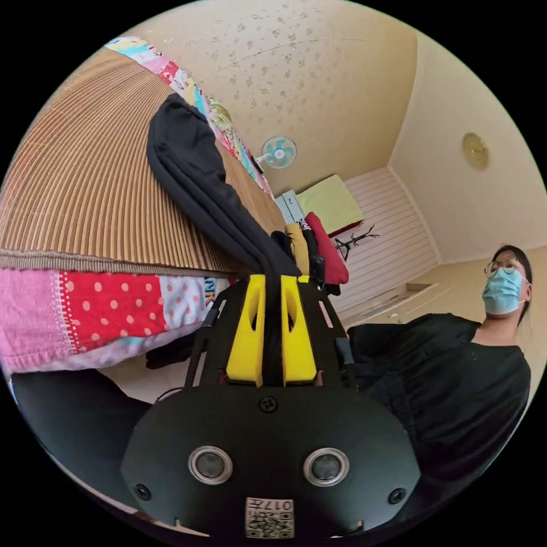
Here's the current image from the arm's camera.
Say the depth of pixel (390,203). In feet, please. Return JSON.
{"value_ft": 8.4}
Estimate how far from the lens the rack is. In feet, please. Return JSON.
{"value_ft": 8.8}
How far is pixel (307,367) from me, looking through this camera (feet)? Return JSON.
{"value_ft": 0.2}
